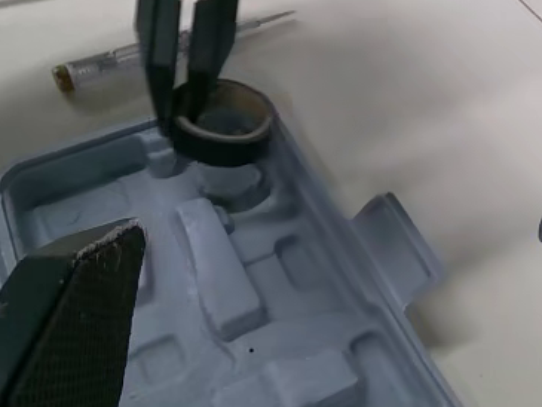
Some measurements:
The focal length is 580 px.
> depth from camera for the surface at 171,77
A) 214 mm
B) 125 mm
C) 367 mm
A) 214 mm
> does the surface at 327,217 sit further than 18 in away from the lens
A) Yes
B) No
B) No
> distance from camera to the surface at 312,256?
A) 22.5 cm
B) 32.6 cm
A) 22.5 cm
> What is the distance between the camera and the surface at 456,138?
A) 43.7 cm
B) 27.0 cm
B) 27.0 cm
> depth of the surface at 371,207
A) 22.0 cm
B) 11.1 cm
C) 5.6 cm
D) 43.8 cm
A) 22.0 cm
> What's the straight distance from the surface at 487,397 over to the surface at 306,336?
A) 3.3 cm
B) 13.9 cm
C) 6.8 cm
C) 6.8 cm
